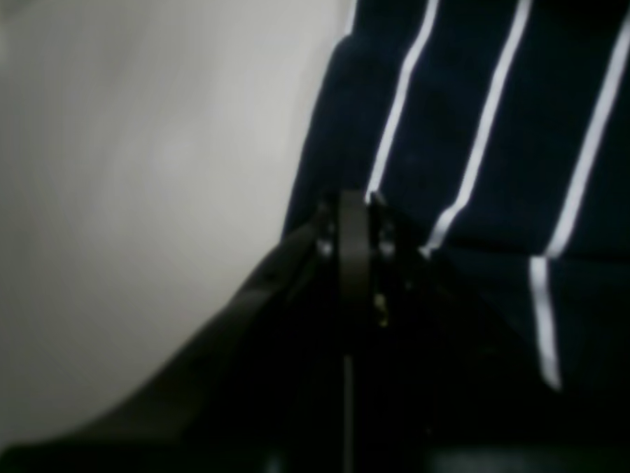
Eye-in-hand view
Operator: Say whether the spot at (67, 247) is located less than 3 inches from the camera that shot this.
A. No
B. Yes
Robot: A. No
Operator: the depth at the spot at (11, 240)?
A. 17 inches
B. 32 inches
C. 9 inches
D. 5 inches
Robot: C. 9 inches
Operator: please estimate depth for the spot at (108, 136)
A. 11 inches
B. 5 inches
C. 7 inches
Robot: C. 7 inches
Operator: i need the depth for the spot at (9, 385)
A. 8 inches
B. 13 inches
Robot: A. 8 inches
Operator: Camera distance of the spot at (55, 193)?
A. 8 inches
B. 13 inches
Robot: A. 8 inches
